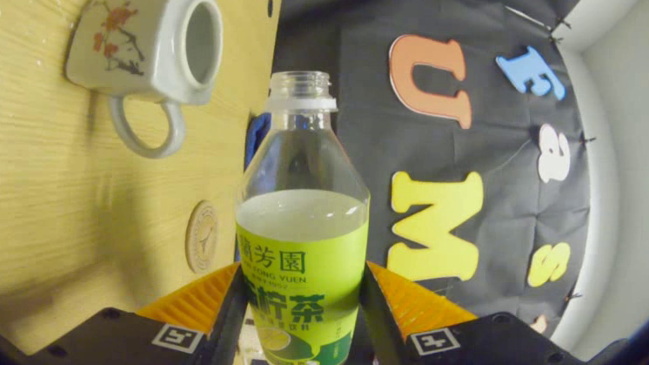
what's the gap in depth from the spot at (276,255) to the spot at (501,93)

71.7 centimetres

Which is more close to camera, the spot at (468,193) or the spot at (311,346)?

The spot at (311,346)

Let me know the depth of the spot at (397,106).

73.9 centimetres

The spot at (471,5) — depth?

82.3 centimetres

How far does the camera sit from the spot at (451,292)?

72.5 centimetres

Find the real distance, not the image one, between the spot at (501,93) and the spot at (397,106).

46.3 centimetres

